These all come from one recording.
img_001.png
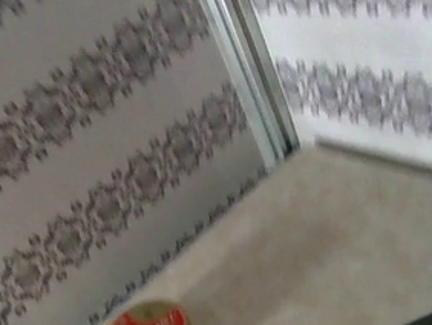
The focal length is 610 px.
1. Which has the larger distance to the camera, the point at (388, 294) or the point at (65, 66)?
the point at (65, 66)
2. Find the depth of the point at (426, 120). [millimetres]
620 mm
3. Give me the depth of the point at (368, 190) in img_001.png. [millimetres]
655 mm
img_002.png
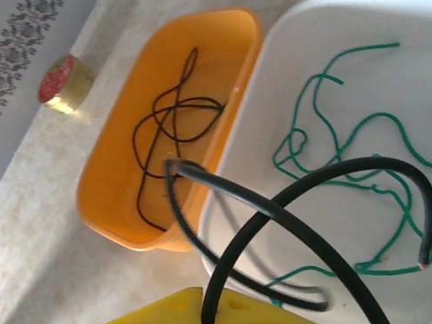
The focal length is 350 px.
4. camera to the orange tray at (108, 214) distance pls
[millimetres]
364 mm
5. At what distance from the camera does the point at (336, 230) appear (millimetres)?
261 mm
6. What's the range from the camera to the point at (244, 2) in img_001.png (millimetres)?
712 mm
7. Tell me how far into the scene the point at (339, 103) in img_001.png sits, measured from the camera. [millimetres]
705 mm
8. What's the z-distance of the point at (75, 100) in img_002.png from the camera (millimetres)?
563 mm
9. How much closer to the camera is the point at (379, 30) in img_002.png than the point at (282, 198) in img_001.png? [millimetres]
409 mm
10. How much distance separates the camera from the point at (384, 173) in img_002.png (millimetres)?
258 mm
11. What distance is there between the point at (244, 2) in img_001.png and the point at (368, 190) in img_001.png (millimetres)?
254 mm
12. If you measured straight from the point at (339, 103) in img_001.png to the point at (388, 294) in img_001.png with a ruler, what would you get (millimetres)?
253 mm
